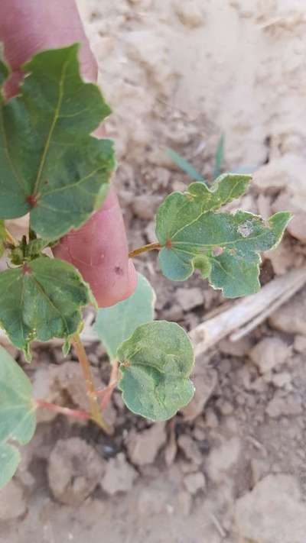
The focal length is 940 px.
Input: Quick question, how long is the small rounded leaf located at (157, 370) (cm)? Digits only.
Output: 2.7
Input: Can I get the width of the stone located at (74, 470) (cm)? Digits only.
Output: 1.9
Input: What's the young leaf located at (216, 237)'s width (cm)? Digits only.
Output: 2.9
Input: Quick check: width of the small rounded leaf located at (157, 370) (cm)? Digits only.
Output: 1.9
